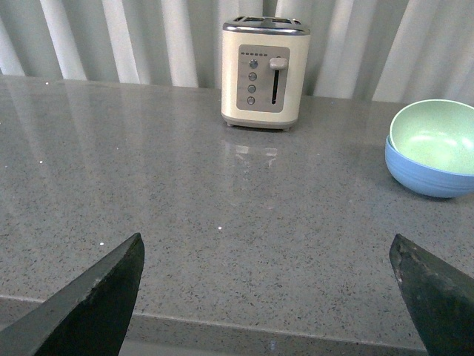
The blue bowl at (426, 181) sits 0.357 metres from the gripper's fingertips.
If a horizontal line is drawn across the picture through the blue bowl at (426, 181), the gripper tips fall below it.
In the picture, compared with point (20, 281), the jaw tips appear higher.
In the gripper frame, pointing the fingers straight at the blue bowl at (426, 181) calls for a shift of 0.233 metres to the right and 0.115 metres down.
